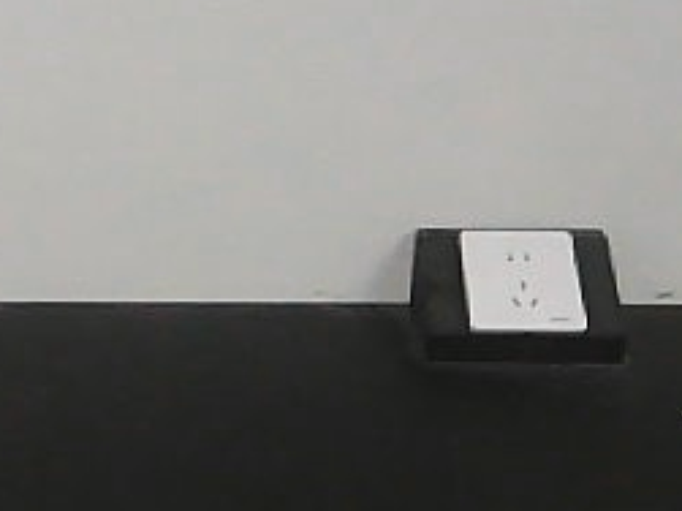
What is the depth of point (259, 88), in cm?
100.8
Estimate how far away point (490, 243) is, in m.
1.022
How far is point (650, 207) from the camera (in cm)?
104.5
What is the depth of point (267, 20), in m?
0.980
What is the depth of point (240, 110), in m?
1.013
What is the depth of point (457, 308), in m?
0.994
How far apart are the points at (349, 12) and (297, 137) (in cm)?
10.5
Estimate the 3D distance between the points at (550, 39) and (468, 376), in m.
0.255
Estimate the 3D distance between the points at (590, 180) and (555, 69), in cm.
9.9
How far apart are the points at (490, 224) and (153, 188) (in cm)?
26.3
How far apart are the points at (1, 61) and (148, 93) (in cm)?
11.2
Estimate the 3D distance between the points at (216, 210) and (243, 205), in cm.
2.2
